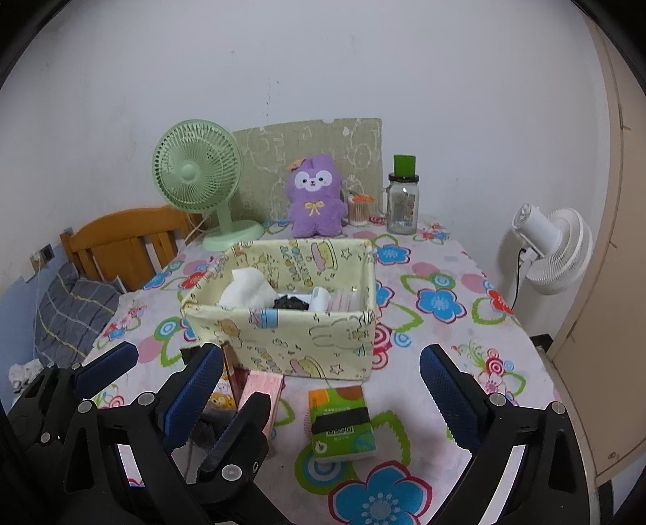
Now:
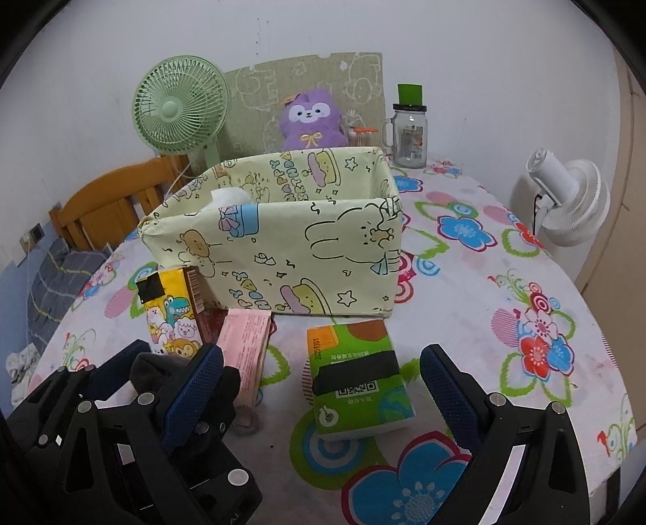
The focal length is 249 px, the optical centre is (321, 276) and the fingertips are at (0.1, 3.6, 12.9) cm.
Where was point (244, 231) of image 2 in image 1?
[267, 325]
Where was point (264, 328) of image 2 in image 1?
[278, 387]
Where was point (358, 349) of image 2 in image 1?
[342, 405]
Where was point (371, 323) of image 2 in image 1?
[352, 388]
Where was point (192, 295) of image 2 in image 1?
[227, 364]
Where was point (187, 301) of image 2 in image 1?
[223, 367]
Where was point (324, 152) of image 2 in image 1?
[324, 243]
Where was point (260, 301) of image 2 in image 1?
[274, 367]
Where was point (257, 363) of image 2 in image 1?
[272, 411]
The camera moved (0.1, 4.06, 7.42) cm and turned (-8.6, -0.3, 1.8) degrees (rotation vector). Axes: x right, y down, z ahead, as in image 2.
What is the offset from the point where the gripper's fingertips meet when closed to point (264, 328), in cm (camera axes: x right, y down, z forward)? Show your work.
Same point in image 1: (278, 387)
Lens distortion: too large to triangulate
Estimated depth ~ 18.2 cm
Right of the camera ~ -4.3 cm
Down from the camera ~ 3.9 cm
From the fingertips = (right, down, depth) - fingertips = (-4.3, 3.9, 18.2) - (0.1, 3.6, 12.9) = (-4.4, 0.3, 5.3) cm
Between the fingers? no
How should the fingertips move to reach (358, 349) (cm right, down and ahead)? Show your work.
Same point in image 1: (342, 405)
Lens distortion: too large to triangulate
Estimated depth ~ 14.5 cm
Right of the camera ~ 2.2 cm
Down from the camera ~ 4.4 cm
From the fingertips = (right, down, depth) - fingertips = (2.2, 4.4, 14.5) - (0.1, 3.6, 12.9) = (2.1, 0.8, 1.6) cm
Between the fingers? maybe
